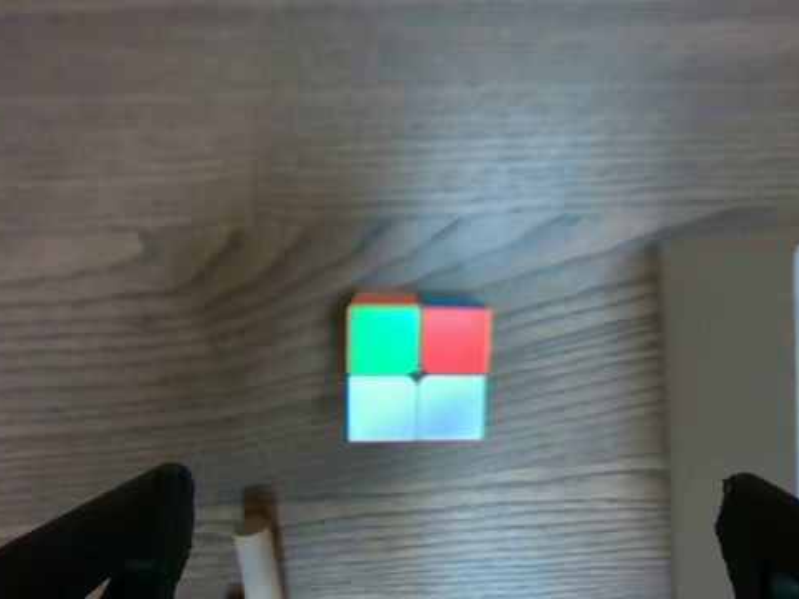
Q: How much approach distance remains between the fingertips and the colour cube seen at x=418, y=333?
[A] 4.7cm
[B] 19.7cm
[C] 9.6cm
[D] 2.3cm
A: [C] 9.6cm
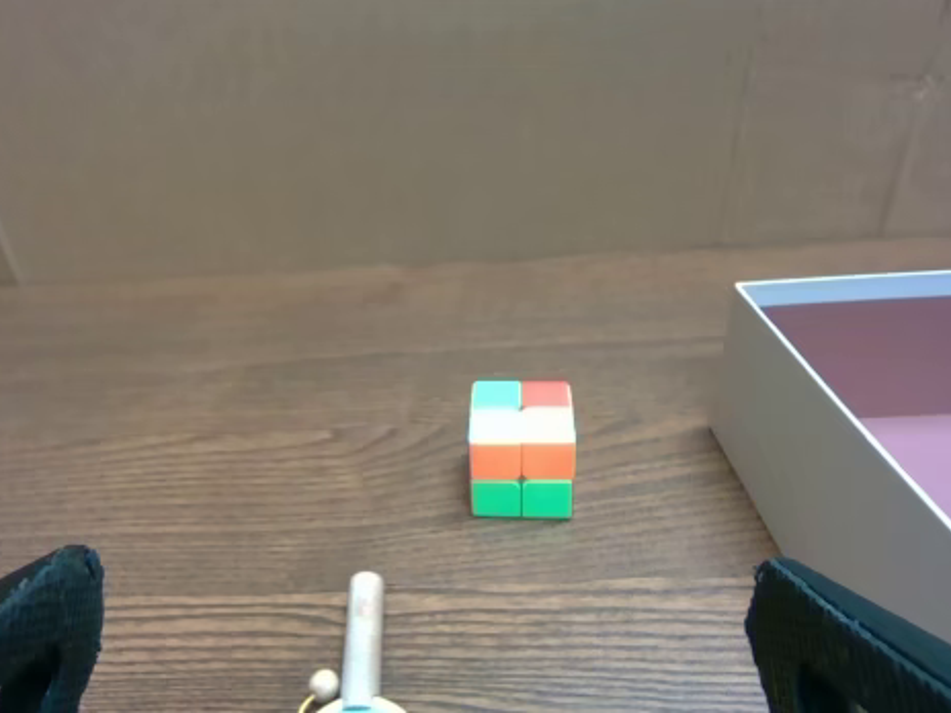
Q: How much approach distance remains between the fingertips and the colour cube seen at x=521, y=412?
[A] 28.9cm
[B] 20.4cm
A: [B] 20.4cm
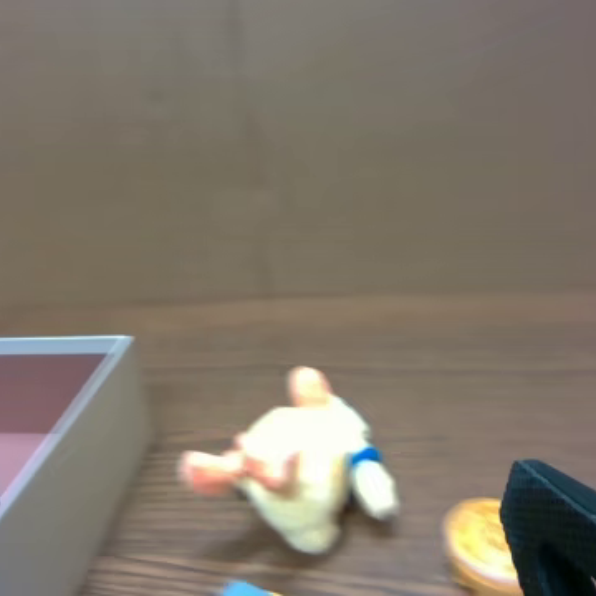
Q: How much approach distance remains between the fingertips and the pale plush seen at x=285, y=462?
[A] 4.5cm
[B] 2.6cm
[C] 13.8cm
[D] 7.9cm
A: [C] 13.8cm
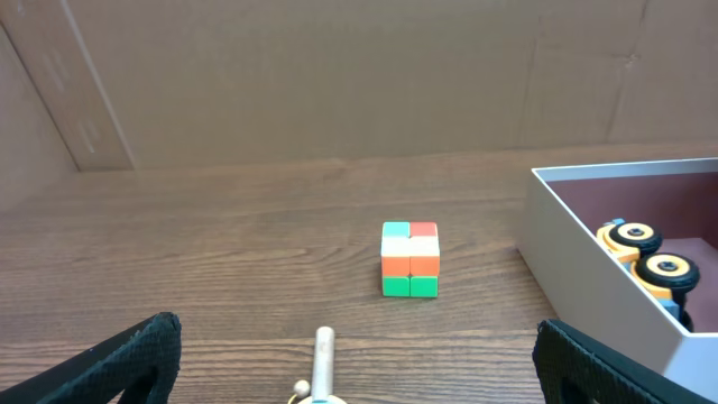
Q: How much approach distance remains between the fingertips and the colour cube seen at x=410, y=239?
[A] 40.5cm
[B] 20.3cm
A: [B] 20.3cm
